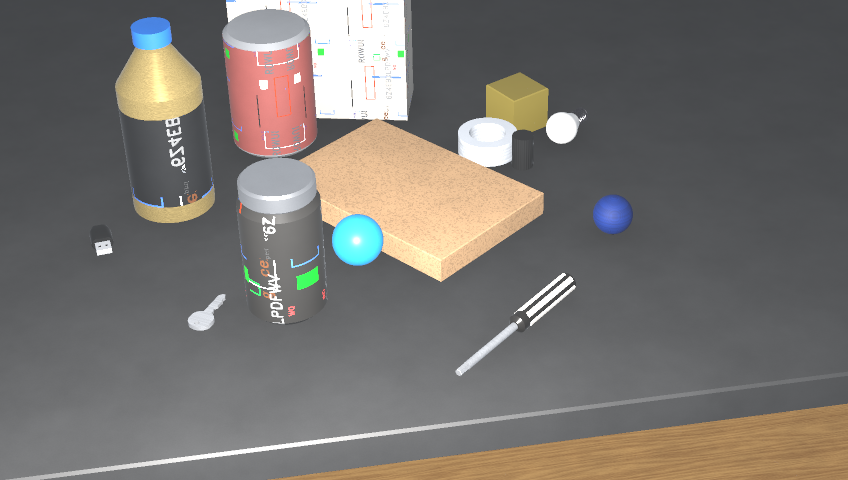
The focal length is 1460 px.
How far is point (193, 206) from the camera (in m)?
1.183
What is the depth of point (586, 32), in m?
1.451
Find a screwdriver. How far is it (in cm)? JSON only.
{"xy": [526, 316], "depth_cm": 105.0}
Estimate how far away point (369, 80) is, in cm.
129.2
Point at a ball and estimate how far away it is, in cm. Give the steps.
Position in the image: (613, 214)
Opposite edges: (593, 214), (632, 214)
Span in pixels = 632 - 593 = 39 px
Physical span ≈ 3.0 cm
Depth = focal length · physical span / span in pixels = 1460 · 3.0 / 39 = 112.3 cm
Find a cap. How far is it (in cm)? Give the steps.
Position in the image: (522, 149)
Opposite edges: (523, 130), (523, 169)
Span in pixels = 169 - 130 = 39 px
Physical span ≈ 3.3 cm
Depth = focal length · physical span / span in pixels = 1460 · 3.3 / 39 = 123.5 cm
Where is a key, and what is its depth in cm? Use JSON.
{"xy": [206, 315], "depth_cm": 107.5}
